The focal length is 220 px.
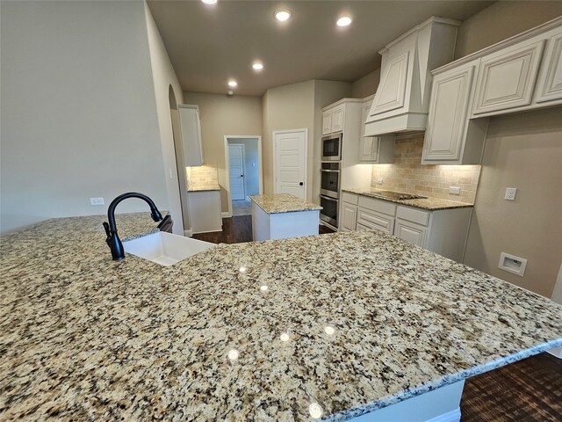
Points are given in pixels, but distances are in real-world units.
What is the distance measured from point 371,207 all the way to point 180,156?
3.24 meters

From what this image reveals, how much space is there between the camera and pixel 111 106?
211 centimetres

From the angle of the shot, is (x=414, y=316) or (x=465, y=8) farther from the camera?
(x=465, y=8)

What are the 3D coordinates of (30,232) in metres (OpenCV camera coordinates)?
(-1.85, 0.16, 1.62)

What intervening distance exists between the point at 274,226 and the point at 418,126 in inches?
81.3

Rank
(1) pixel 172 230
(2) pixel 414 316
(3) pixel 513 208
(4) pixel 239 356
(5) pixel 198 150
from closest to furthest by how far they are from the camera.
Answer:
(4) pixel 239 356
(2) pixel 414 316
(3) pixel 513 208
(1) pixel 172 230
(5) pixel 198 150

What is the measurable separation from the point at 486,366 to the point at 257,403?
1.70 ft

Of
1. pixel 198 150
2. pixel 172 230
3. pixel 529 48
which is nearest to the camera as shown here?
pixel 529 48

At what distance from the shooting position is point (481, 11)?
2.23 meters

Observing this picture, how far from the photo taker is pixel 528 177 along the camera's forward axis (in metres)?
1.92

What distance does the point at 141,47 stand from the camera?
6.75ft

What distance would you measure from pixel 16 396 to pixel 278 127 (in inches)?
185

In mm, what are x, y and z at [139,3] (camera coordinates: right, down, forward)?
(-1283, -1871, 1987)

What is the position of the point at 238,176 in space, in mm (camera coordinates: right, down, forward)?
(-1517, -1236, 7828)

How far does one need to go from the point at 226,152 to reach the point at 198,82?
149 centimetres

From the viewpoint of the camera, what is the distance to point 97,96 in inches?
81.4

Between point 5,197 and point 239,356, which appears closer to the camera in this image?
point 239,356

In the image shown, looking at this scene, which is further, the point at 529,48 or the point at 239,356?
the point at 529,48

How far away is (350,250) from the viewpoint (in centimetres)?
113

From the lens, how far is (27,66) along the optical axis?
1906 millimetres

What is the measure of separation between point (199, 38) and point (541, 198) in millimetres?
3906

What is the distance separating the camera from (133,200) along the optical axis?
2256 mm

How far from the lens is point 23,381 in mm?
472
